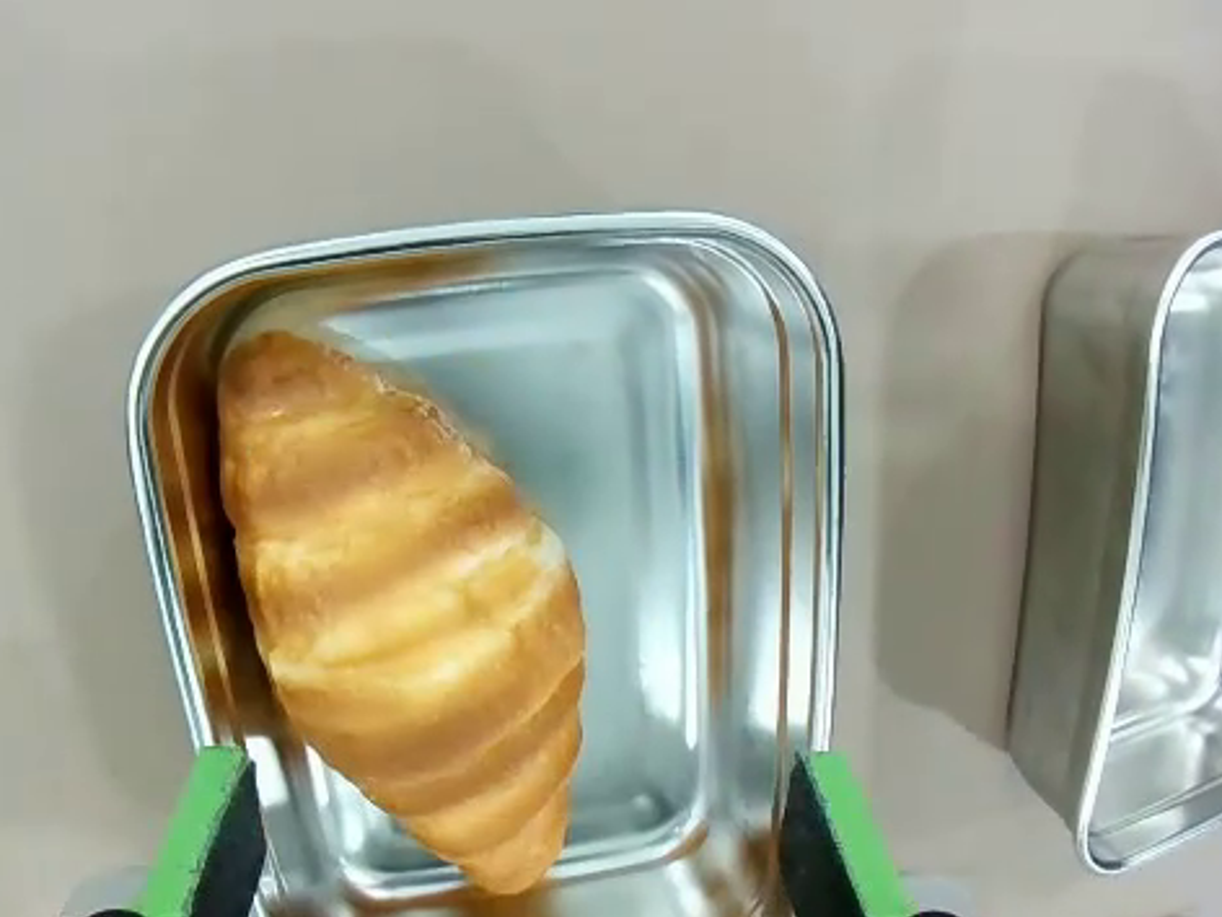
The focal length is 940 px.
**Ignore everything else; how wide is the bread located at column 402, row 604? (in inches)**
2.6 in

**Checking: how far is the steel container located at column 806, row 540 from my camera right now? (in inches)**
7.2 in

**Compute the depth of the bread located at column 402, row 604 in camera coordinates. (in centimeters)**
17.6 cm

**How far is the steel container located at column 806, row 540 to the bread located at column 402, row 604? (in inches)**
3.2 in

